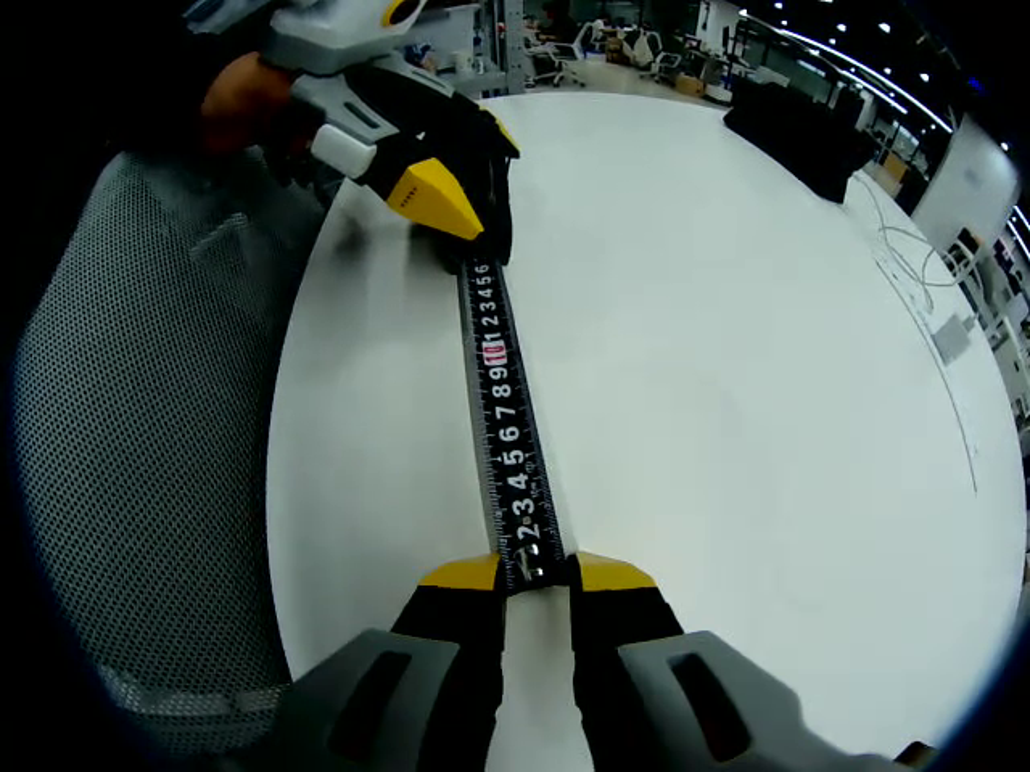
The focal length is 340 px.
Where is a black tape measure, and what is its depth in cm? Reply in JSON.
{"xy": [512, 473], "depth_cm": 12.8}
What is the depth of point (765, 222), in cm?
22.5
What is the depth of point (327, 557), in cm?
12.6
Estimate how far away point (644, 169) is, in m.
0.254
